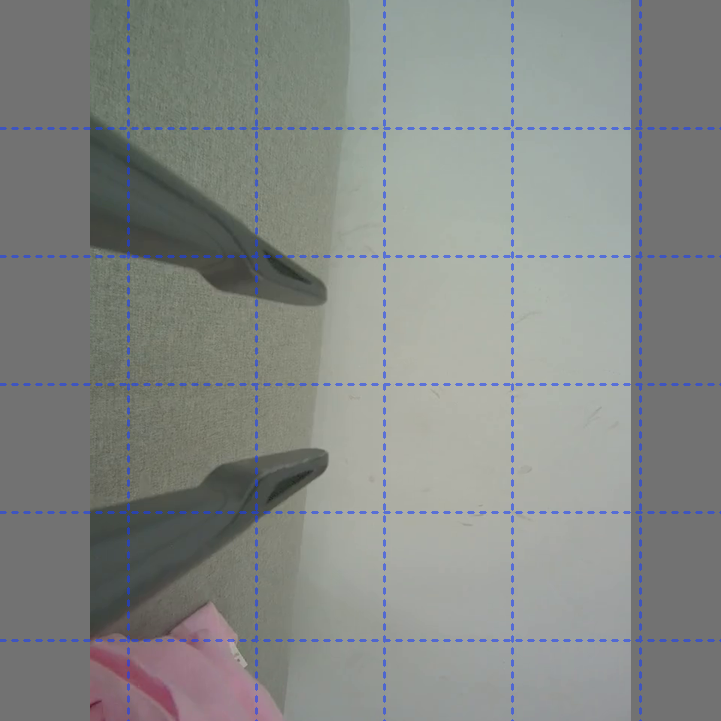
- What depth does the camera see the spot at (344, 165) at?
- Somewhere near 60.6cm.
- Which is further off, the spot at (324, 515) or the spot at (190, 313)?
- The more distant is the spot at (324, 515).
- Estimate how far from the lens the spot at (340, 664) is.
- Estimated at 59.5cm.
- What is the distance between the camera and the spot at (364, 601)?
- Somewhere near 57.5cm.
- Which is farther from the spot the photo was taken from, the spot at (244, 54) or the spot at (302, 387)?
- That's the spot at (302, 387).
